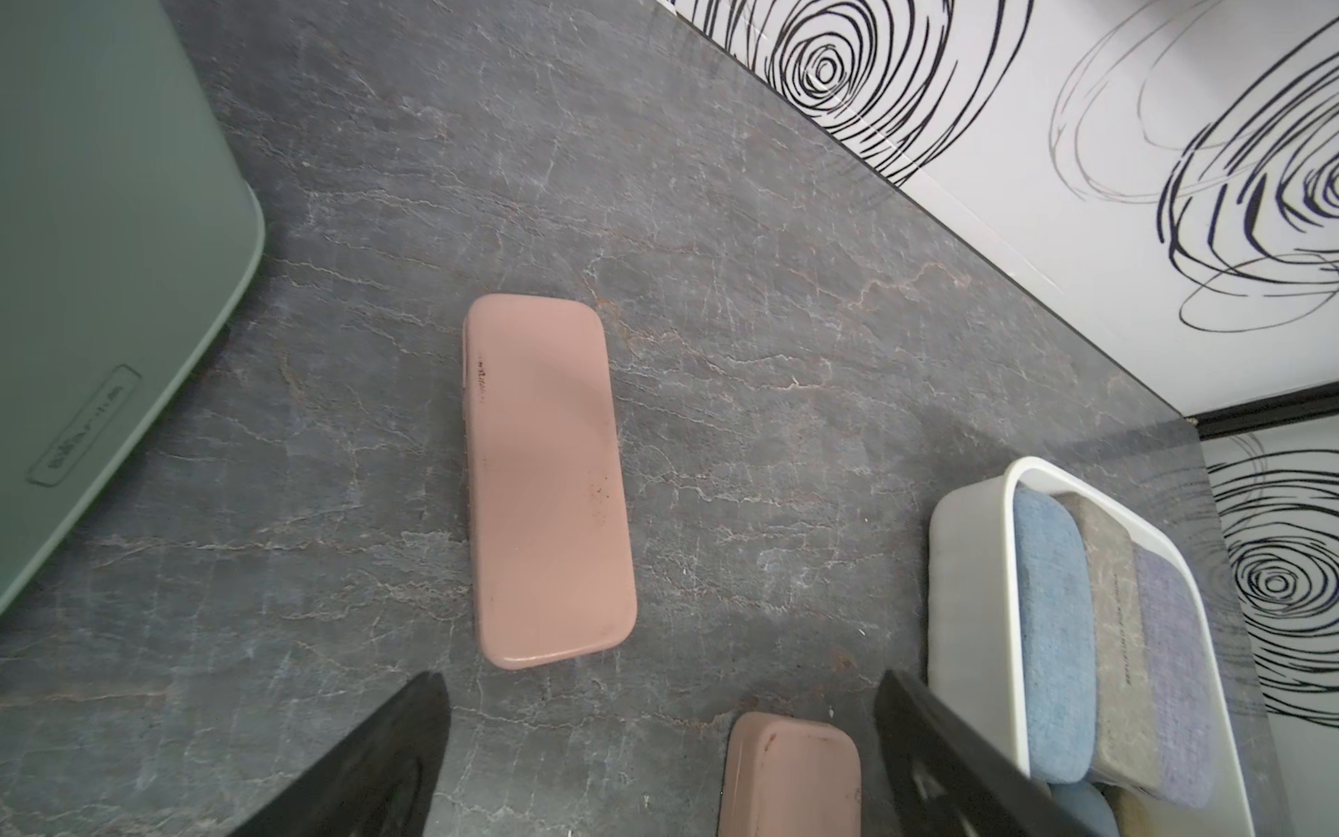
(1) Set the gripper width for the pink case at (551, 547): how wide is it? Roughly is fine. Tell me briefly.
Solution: 68 millimetres wide.
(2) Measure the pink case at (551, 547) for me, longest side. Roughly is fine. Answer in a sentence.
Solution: It measures roughly 161 millimetres.
